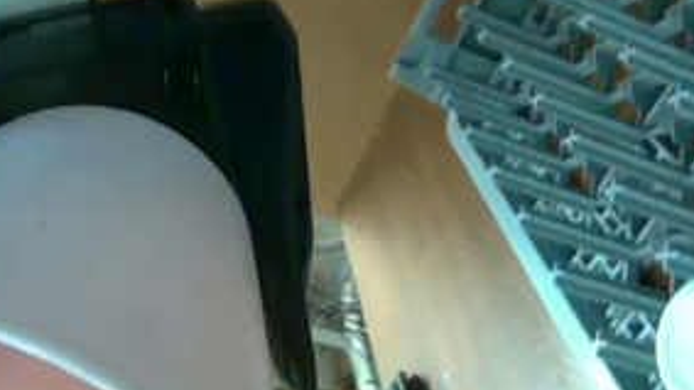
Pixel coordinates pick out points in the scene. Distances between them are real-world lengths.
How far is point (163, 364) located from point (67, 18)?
116 mm

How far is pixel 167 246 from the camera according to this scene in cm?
9.6

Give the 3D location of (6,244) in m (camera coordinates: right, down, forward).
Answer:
(-0.034, 0.005, 0.077)

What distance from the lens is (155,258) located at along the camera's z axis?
9.0 cm

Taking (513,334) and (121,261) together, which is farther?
(513,334)

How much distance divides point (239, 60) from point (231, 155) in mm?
23

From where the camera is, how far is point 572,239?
51.9cm

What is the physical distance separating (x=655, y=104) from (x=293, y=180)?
1.334 feet

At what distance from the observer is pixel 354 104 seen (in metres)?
0.938

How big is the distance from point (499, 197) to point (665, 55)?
0.158 m

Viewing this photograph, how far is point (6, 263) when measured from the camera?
7.4 cm

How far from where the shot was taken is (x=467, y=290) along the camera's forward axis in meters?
0.676

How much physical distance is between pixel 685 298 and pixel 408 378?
1.330 feet

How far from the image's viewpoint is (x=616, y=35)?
47.4 cm

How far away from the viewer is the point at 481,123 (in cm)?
65.6

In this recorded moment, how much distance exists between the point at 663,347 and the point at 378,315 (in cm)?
50.9

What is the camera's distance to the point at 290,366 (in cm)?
14.1

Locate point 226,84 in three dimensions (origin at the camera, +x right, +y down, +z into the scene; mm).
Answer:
(-25, -23, 161)

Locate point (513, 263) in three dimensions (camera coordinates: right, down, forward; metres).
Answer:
(0.126, 0.052, 0.627)
